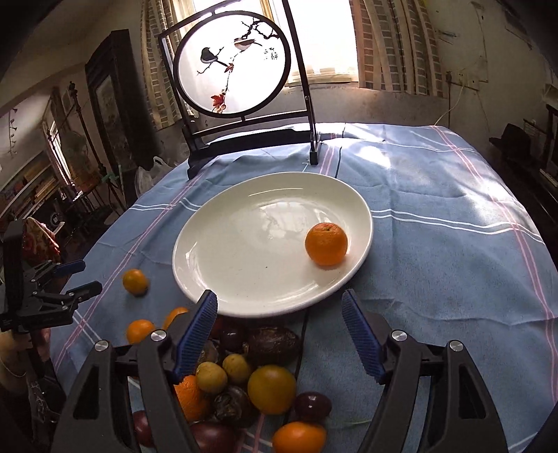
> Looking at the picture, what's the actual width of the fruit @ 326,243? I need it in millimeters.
45
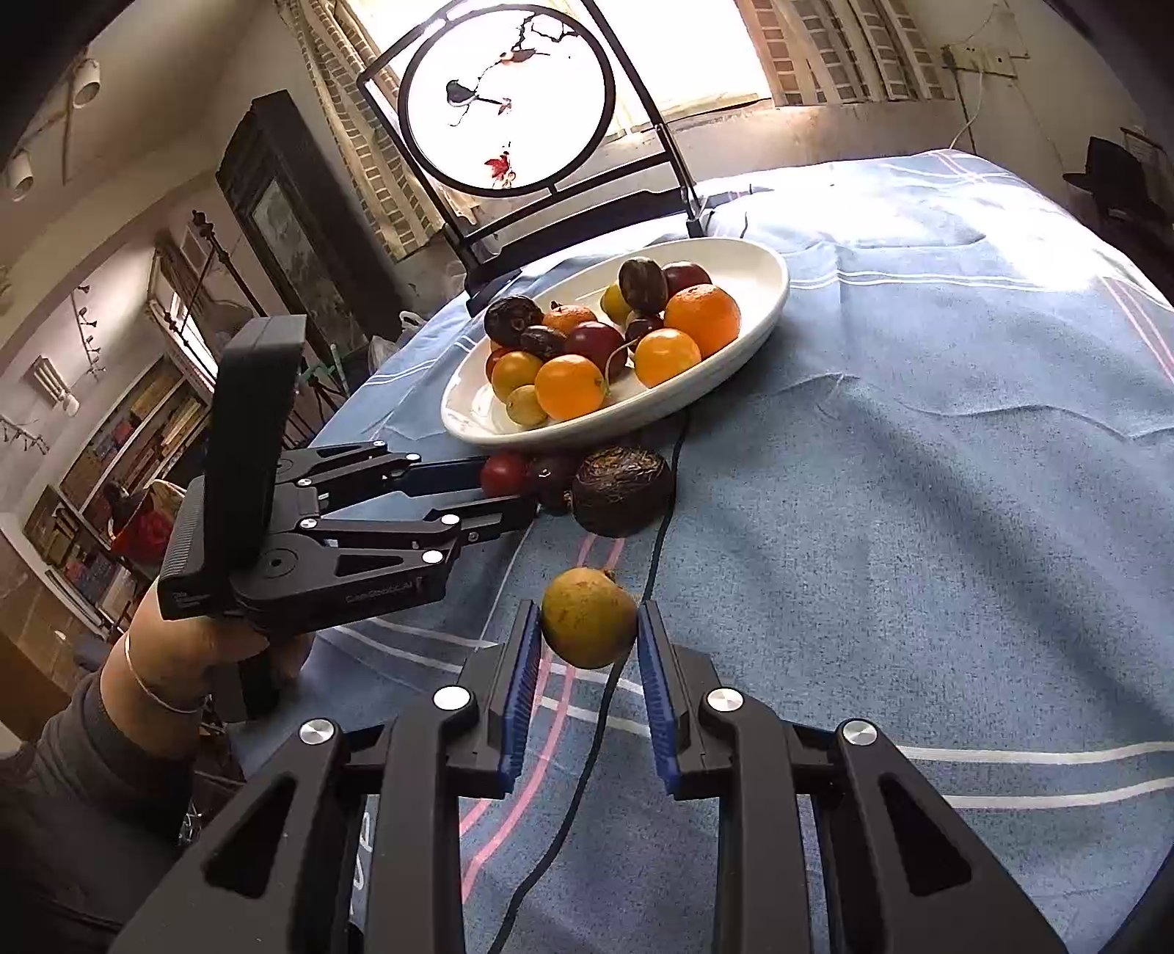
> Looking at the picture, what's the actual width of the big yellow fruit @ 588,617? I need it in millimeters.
28
